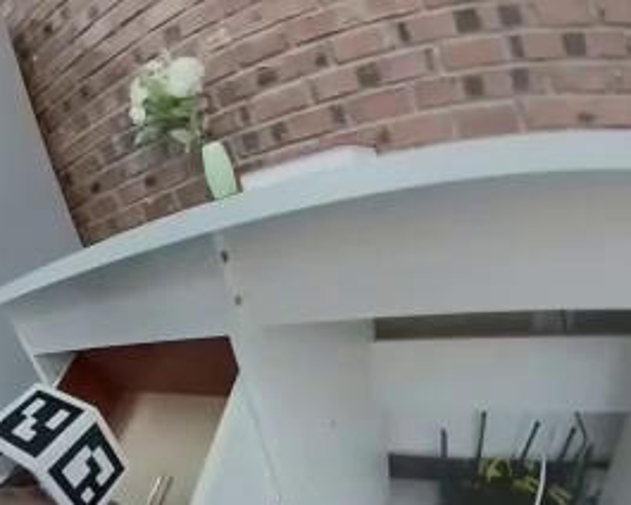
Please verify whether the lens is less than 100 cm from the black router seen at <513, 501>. Yes.
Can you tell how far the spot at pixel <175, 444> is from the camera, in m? Its depth is about 0.348 m.
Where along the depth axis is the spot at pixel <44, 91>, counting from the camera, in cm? The spot at pixel <44, 91> sits about 84.6 cm away.
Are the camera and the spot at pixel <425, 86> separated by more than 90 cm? No.
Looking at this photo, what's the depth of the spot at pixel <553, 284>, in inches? 7.3 in from the camera.
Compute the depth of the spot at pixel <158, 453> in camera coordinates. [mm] I'd estimate 342 mm.
